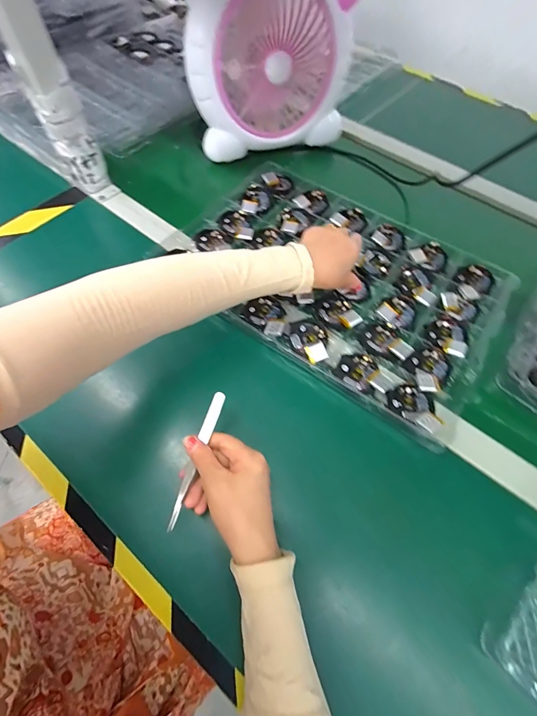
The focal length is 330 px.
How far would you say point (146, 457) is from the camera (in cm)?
46.9

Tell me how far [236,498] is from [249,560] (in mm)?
45

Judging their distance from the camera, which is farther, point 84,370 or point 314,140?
point 314,140

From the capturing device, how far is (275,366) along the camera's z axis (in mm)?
434

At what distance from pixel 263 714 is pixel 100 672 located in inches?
8.99

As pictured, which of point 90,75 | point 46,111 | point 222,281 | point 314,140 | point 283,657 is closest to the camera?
point 283,657

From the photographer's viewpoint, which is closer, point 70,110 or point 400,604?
point 400,604

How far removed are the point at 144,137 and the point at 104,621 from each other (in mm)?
756

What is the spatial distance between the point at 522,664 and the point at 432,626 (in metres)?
0.094

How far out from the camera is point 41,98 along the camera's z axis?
42.7 cm

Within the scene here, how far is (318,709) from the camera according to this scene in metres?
0.222

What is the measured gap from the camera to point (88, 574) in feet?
1.381

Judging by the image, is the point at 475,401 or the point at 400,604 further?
the point at 475,401

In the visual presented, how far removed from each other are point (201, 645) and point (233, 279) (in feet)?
1.045

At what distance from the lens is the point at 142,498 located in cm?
44.9

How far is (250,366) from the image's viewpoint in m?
0.457

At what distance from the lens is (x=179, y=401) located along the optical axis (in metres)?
0.487

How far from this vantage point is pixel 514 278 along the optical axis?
0.462 metres

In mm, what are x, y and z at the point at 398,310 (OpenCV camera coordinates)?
(174, -64, 440)

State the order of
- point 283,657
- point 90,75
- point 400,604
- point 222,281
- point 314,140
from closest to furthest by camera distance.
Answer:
point 283,657
point 222,281
point 400,604
point 314,140
point 90,75

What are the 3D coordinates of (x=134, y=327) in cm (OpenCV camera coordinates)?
(-11.4, -2.6, 28.1)

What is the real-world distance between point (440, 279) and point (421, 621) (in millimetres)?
416

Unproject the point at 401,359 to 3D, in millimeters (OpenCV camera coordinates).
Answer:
(158, 2, 391)
